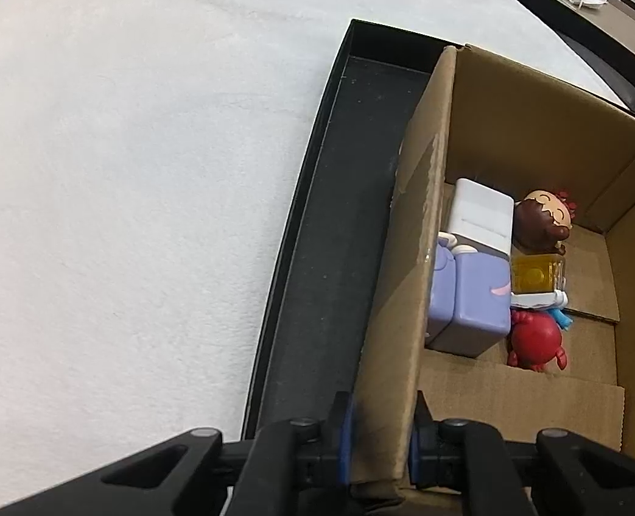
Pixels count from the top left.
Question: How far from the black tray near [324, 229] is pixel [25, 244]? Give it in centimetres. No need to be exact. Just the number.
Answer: 18

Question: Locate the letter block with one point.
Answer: Not in the image.

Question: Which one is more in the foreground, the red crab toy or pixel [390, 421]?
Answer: pixel [390, 421]

